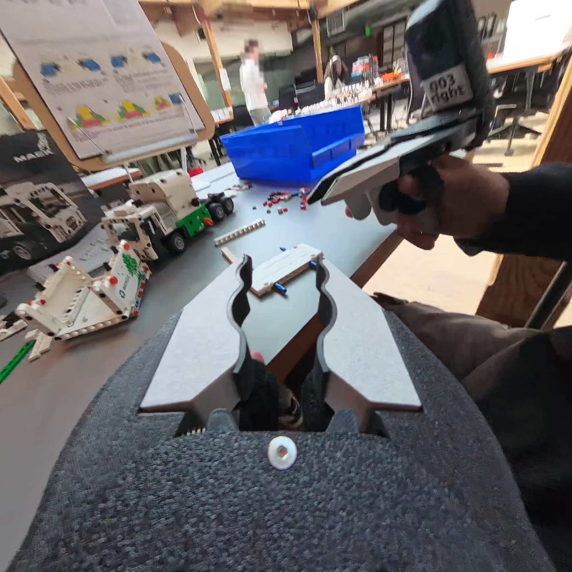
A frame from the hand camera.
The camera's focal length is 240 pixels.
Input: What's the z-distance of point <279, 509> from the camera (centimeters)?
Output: approx. 4.2 centimeters
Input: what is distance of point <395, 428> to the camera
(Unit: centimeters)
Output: approx. 5.8 centimeters
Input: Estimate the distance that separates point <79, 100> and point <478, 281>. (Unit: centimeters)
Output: approx. 151.3 centimeters
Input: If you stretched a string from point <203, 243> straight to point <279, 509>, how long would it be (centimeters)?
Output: approx. 36.5 centimeters
